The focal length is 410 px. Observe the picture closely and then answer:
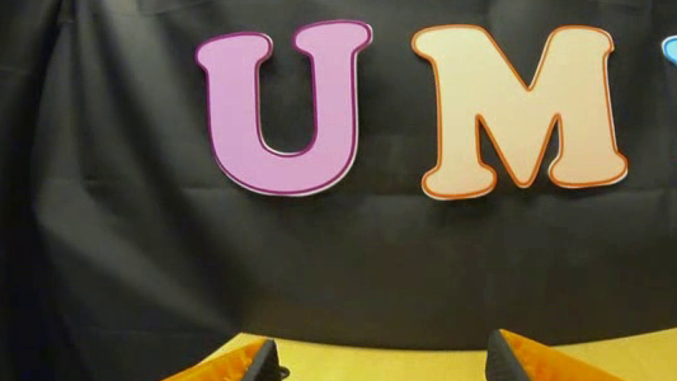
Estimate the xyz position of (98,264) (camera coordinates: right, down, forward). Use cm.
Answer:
(-46.3, 16.7, 67.3)

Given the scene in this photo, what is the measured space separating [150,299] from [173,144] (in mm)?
326

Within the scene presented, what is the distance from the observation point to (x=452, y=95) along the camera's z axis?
0.56m

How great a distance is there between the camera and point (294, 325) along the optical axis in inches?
26.13

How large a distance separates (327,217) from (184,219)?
25.3 centimetres

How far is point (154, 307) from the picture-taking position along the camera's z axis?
2.231 feet

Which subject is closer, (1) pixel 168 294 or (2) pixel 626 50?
(2) pixel 626 50

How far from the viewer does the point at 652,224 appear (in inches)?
20.62

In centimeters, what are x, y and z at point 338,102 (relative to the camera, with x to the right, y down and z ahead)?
(-0.1, -14.9, 59.2)

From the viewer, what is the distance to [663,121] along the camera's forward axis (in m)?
0.51

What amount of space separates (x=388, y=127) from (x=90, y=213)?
0.57 metres

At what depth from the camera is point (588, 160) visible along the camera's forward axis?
534 mm

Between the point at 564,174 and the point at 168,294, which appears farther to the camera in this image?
the point at 168,294

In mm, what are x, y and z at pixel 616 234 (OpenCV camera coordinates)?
(440, 89, 537)

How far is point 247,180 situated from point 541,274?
497 mm

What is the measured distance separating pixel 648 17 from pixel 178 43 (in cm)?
84.6

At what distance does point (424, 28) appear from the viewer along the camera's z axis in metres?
0.57

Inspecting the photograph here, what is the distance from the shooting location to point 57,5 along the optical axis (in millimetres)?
628

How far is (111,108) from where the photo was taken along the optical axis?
2.170ft

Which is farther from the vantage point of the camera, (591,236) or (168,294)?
(168,294)

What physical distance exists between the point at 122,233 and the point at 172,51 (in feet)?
1.24
